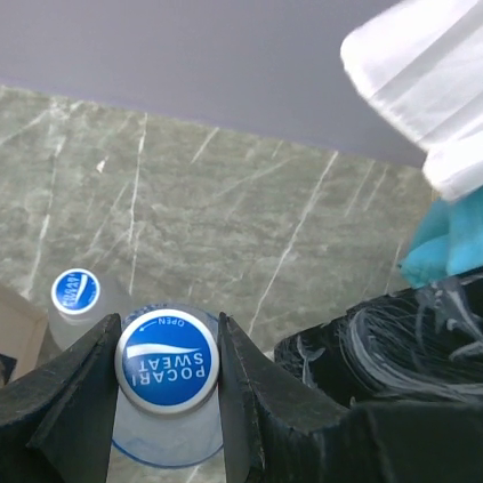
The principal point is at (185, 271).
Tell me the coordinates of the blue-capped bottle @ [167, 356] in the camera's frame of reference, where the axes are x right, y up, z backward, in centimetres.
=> -0.5, -2.3, -12.3
